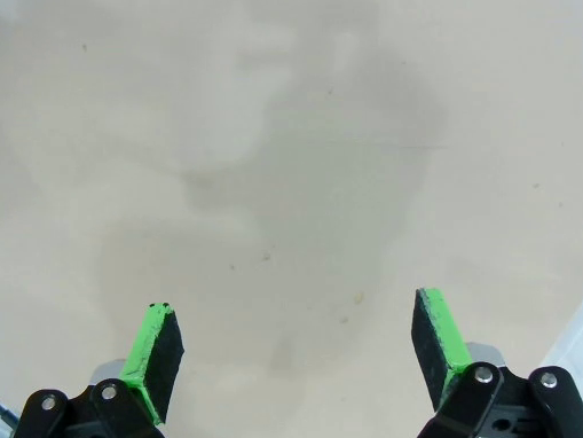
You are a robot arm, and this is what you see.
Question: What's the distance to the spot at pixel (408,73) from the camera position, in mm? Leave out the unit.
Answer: 254

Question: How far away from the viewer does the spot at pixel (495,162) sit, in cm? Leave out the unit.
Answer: 27.8

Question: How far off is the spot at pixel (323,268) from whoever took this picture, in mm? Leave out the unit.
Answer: 303

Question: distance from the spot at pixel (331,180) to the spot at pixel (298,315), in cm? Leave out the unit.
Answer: 11.0

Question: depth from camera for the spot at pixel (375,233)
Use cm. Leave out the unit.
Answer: 29.4

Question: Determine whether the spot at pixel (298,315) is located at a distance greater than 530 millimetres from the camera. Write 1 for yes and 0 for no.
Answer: 0

